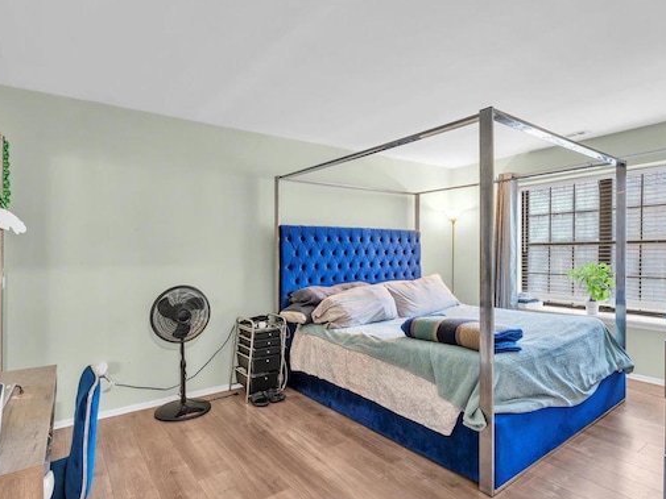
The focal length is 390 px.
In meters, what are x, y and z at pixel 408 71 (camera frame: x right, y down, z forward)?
(0.47, -1.12, 2.44)

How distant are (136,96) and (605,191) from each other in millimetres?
4532

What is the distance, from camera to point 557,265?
451 cm

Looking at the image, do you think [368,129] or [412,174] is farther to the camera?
[412,174]

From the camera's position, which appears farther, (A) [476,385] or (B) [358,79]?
(B) [358,79]

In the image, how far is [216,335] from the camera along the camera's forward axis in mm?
3364

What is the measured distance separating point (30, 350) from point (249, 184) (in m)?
2.08

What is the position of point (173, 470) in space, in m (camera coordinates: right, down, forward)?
(-0.92, 1.27, 2.19)

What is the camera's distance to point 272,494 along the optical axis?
1.99m

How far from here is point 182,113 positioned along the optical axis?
10.2 ft

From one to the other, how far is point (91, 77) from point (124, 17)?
814 millimetres

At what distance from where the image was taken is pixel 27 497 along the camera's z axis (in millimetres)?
984

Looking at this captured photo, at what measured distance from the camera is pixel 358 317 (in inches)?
125

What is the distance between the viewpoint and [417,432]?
7.84 ft

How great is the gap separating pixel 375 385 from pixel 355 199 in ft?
7.49

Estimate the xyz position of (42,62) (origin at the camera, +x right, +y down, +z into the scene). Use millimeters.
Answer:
(-1737, -1119, 2229)

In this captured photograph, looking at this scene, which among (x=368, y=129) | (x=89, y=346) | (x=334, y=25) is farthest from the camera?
(x=368, y=129)

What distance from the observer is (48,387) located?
1.60 meters

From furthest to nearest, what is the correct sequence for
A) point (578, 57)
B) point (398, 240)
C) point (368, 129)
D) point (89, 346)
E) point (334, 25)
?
point (398, 240) > point (368, 129) > point (89, 346) > point (578, 57) > point (334, 25)

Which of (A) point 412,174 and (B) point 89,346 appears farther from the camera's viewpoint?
(A) point 412,174

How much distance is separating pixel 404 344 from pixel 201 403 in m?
1.72

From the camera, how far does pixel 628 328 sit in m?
3.76

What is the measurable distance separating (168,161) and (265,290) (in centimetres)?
143
